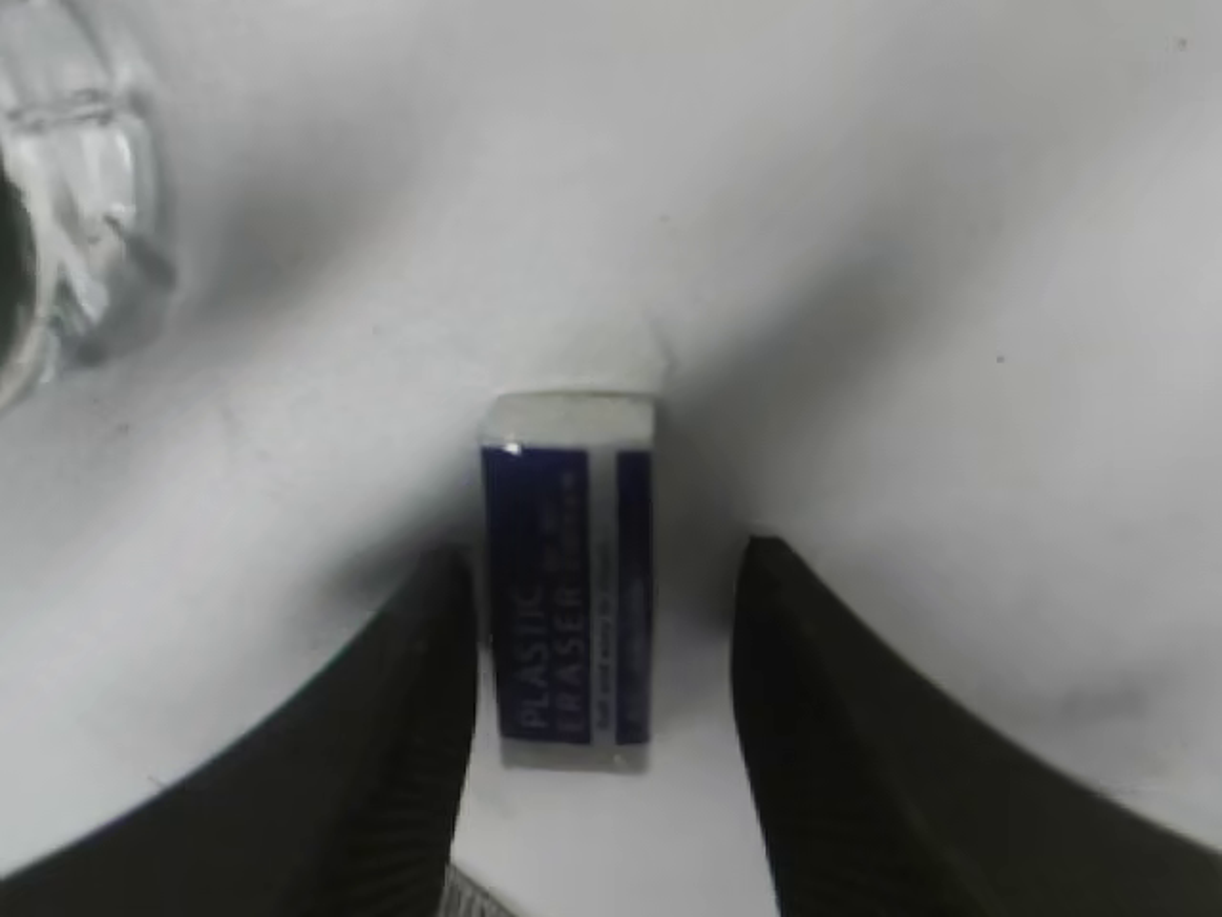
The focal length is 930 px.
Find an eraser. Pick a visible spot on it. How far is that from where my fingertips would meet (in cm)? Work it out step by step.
Where the fingertips would meet: pixel (605, 621), depth ≈ 12.1 cm
Eraser: pixel (566, 457), depth ≈ 10.6 cm
Forward = object depth - fingertip depth = 10.6 - 12.1 = -1.5 cm
Right of the fingertips ≈ -0.4 cm
Down from the fingertips ≈ -2.2 cm
Total distance = sqrt(forward^2 + right^2 + down^2) = sqrt((-1.5)^2 + (-0.4)^2 + (-2.2)^2) = 2.7 cm
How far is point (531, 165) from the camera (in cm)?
10.1
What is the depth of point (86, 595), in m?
0.131
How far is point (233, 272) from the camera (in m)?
0.109
